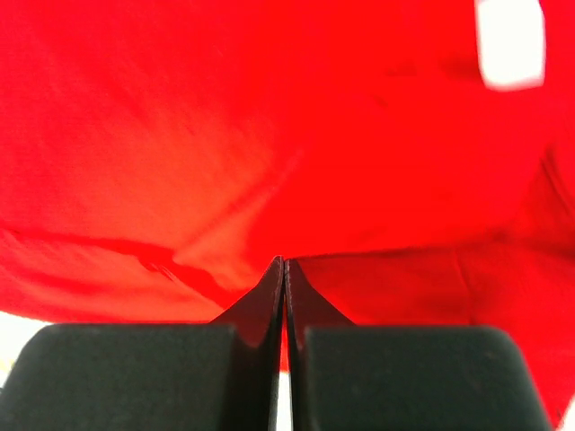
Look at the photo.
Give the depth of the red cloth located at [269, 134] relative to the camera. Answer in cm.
17.0 cm

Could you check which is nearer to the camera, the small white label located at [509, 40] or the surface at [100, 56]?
the small white label located at [509, 40]

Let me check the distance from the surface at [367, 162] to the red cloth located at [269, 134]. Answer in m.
0.050 m

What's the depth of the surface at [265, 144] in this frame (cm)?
17.3 cm

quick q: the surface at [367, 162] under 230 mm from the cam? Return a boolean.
true

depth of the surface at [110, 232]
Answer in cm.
25.5 cm

